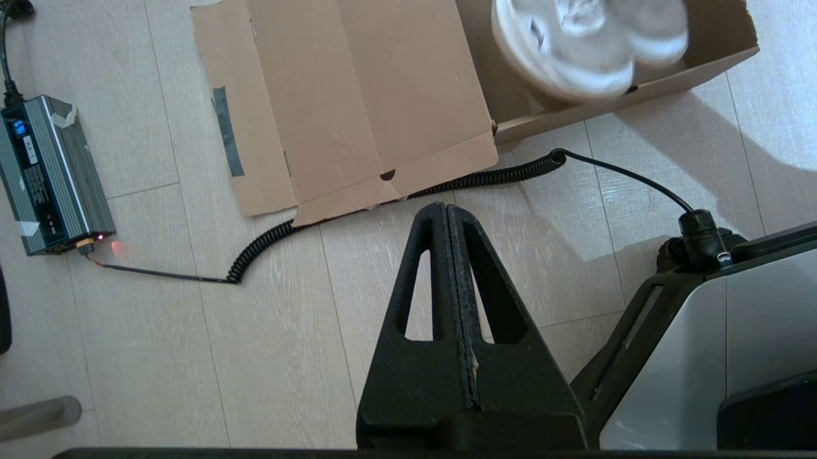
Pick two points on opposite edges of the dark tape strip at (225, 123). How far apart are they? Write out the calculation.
Real size ~ 14.8 cm
Edge pixels: (217, 88), (237, 176)
Apparent size = sqrt((237 - 217)**2 + (176 - 88)**2) = 90 px
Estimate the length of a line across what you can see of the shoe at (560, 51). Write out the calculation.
Real size ~ 14.7 cm
Edge pixels: (500, 51), (631, 51)
Apparent size = 631 - 500 = 131 px
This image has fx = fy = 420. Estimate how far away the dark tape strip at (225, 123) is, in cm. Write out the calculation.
Depth = focal length * real size / apparent size = 420 * 14.8 / 90 = 69.1 cm
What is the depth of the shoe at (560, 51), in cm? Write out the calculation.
Depth = focal length * real size / apparent size = 420 * 14.7 / 131 = 47.1 cm
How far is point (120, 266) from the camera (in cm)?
68.9
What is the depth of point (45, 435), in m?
0.704
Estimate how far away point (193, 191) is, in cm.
67.5
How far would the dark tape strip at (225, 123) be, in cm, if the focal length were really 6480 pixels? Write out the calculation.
Depth = focal length * real size / apparent size = 6480 * 14.8 / 90 = 1065.6 cm
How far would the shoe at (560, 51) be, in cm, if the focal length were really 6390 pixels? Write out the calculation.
Depth = focal length * real size / apparent size = 6390 * 14.7 / 131 = 717.0 cm
